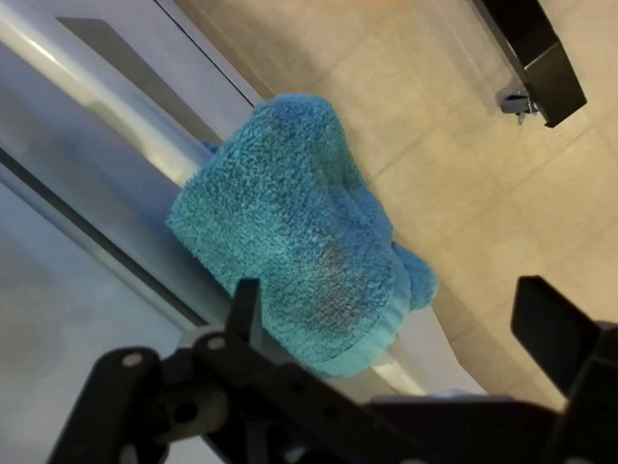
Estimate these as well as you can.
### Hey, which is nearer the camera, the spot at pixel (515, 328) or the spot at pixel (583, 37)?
Closer: the spot at pixel (515, 328)

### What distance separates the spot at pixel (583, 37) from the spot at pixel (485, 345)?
I'd say 68.4 centimetres.

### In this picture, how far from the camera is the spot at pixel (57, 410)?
Roughly 13.1 centimetres.

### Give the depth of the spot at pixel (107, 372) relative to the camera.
10.2 centimetres or so.

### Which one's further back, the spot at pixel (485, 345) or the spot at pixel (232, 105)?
Farther: the spot at pixel (485, 345)

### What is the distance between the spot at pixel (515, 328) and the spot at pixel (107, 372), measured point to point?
I'd say 12.8 centimetres.

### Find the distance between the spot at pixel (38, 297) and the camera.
I'd say 14.7 centimetres.

